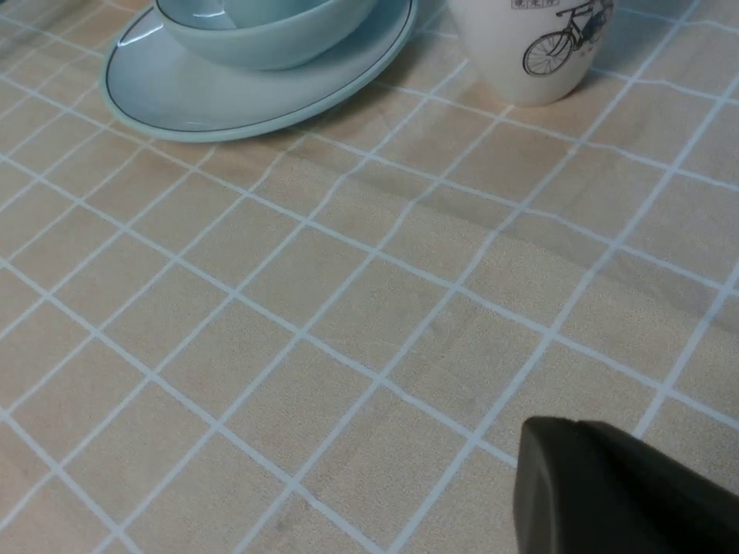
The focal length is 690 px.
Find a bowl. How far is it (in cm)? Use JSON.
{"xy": [279, 45], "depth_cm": 33.6}
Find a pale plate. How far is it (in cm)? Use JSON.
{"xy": [190, 101], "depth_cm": 38.0}
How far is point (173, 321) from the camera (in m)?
0.289
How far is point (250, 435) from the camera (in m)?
0.246
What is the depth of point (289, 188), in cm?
32.7
